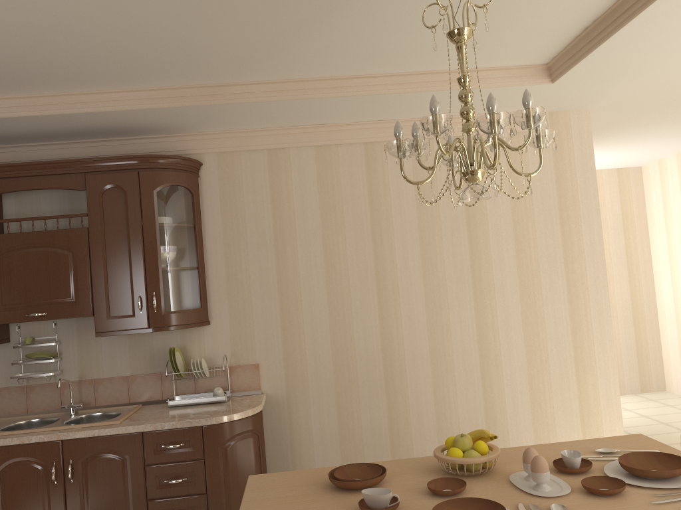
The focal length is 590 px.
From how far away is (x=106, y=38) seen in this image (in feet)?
8.23

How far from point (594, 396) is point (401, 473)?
2.23 m

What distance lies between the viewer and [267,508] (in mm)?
1896

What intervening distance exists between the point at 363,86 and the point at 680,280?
4.57m

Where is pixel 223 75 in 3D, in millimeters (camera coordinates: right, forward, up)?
(-603, 3049, 930)

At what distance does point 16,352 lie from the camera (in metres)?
3.60

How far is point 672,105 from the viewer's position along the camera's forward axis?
403 cm

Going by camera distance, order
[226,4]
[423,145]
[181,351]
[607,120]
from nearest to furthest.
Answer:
[423,145]
[226,4]
[181,351]
[607,120]

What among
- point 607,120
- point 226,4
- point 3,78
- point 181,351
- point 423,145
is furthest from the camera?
point 607,120

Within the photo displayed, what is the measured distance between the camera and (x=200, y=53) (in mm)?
2750

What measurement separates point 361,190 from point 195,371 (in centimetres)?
151

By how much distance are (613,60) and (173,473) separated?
3.11 meters

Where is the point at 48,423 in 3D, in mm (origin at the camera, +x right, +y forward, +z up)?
(-1704, 3446, -985)

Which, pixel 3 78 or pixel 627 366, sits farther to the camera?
pixel 627 366

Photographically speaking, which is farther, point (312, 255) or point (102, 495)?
point (312, 255)

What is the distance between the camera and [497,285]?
383 cm

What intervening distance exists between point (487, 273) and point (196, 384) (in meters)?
1.98

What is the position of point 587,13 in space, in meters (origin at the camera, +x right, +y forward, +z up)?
(1.12, 2.67, 1.09)

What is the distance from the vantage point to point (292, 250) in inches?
148

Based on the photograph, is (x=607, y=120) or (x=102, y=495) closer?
(x=102, y=495)

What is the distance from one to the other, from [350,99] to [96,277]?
176cm

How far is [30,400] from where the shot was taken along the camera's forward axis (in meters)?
3.59

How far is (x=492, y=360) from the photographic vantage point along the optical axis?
12.5 ft
